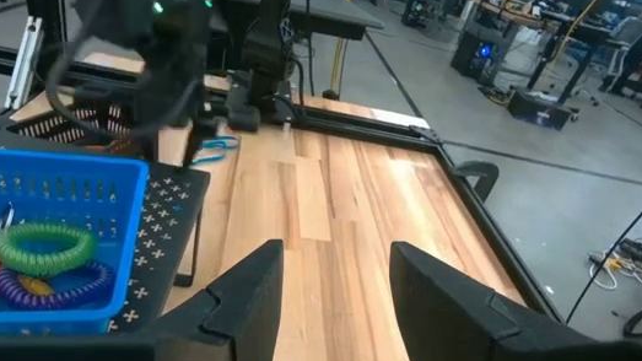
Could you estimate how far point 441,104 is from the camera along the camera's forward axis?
394.7cm

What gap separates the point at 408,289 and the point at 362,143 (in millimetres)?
709

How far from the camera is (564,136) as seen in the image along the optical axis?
4.075 m

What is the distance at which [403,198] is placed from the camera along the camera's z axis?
2.164ft

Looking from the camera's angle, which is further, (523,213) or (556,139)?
(556,139)

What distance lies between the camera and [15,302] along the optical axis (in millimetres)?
181

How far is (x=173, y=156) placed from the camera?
1.403 feet

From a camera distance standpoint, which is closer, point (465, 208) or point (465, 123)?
point (465, 208)

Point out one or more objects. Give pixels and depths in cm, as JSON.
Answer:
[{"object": "blue bin", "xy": [28, 184], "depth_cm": 21.9}]

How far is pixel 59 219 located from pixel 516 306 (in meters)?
0.249

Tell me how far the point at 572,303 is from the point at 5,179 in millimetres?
2274

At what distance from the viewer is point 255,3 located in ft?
3.216

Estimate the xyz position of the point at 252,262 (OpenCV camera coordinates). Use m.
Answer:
(-0.015, 0.018, 0.087)

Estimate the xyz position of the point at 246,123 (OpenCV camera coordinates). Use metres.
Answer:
(-0.132, -0.100, 0.699)

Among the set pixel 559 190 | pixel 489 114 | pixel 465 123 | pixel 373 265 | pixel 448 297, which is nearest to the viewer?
pixel 448 297

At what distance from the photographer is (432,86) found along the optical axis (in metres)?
4.402

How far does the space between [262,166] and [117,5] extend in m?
0.351

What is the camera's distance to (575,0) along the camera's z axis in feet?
12.517
